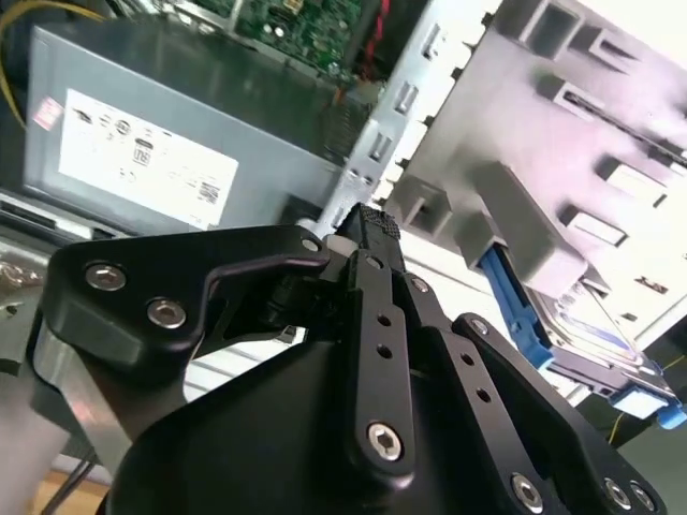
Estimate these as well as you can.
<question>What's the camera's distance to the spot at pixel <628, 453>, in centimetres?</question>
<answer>177.9 cm</answer>
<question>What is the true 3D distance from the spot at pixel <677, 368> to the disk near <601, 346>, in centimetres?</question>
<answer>175.0 cm</answer>
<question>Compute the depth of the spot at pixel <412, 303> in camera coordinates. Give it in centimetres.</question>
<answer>11.9 cm</answer>
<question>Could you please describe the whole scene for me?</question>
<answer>A black mechanical gripper with bolted linkages fills the lower part of the view, in front of what looks like the inside of an open computer case. Behind it are a grey metal box with a white printed label, a green circuit board at the top, and a pale metal panel on the right. A drive with blue parts sits near that panel, and a few thin cables are visible around the edges.</answer>
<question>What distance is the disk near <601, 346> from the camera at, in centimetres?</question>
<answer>27.7 cm</answer>
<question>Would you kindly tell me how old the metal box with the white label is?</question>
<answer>I'm sorry, but I can't tell its age from this photo.</answer>
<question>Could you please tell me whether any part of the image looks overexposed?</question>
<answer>Yes, some of the pale areas towards the right and upper right are very bright and look washed out.</answer>
